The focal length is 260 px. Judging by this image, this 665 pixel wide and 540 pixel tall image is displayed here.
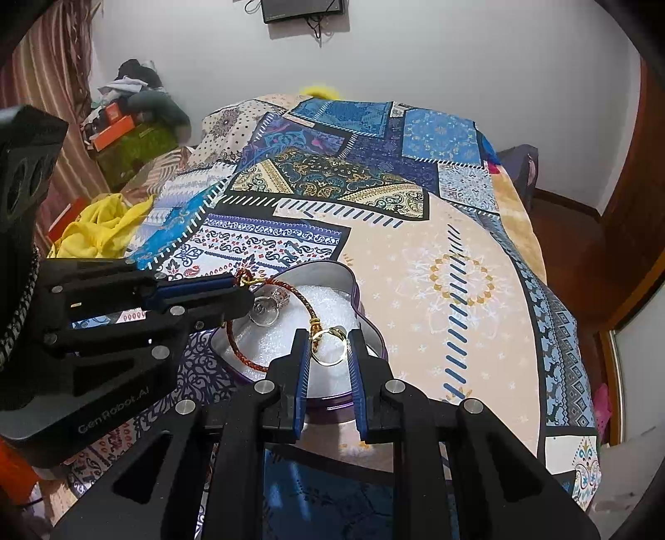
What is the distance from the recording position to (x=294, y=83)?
1097 millimetres

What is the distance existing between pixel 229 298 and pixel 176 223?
0.211 m

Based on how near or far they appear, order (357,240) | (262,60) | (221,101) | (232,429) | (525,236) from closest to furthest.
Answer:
(232,429)
(357,240)
(525,236)
(262,60)
(221,101)

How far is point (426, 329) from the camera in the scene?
156mm

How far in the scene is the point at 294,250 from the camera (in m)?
0.237

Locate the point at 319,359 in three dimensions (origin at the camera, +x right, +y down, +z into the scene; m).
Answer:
(-0.002, 0.048, 0.140)

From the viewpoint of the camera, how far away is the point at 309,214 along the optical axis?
0.847 ft

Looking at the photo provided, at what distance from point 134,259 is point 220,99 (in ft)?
4.881

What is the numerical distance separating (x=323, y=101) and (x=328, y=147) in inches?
10.84

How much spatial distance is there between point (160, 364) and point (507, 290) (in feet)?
0.728

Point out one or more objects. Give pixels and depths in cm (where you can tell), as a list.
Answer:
- silver trinket (266, 312): 16.3 cm
- dark wall screen (303, 8)
- patchwork bedspread (415, 270): 19.3 cm
- heart-shaped tin (376, 332): 12.5 cm
- gold ring (322, 362)
- crumpled yellow cloth (99, 232)

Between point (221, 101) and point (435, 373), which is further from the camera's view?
point (221, 101)

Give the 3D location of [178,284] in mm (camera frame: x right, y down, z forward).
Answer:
(-75, 5, 118)

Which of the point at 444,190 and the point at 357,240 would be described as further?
the point at 444,190

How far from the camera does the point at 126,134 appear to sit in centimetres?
98.9

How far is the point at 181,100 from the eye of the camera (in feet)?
3.964

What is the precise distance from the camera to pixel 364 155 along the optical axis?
0.519 m

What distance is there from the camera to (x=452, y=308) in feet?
0.533
